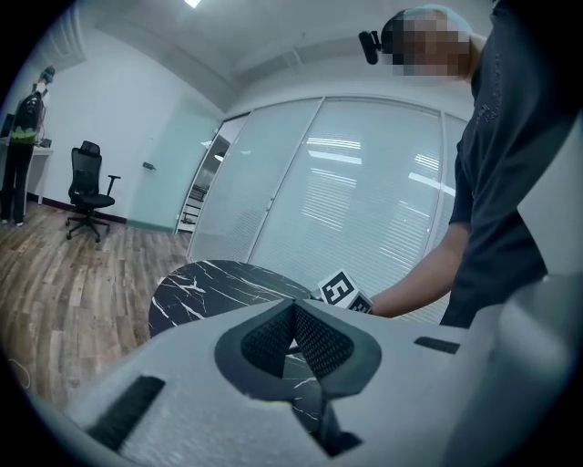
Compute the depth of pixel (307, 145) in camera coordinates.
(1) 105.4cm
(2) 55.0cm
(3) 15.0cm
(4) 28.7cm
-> (1)
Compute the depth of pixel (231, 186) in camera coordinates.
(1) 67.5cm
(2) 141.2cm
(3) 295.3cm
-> (2)
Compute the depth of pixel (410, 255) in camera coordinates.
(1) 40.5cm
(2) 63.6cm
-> (2)
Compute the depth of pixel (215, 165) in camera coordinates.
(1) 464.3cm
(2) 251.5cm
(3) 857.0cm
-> (2)
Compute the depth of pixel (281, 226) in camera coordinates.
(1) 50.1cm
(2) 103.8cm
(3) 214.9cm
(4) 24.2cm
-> (2)
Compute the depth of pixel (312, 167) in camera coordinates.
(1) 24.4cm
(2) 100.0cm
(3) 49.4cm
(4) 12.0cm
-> (2)
